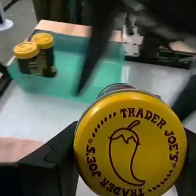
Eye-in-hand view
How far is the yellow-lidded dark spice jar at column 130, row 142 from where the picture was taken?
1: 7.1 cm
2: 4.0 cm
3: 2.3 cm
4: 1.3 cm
1
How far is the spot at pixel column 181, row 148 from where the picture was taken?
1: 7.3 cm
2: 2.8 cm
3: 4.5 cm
1
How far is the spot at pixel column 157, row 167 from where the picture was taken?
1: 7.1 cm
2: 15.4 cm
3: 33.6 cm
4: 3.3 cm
1
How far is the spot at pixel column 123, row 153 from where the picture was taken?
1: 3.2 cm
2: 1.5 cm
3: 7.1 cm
3
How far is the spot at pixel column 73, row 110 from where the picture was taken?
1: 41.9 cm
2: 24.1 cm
1
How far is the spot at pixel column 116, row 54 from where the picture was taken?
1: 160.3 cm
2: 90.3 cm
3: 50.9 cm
3
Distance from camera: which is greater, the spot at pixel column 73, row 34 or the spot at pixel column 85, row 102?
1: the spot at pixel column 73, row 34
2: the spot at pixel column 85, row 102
1
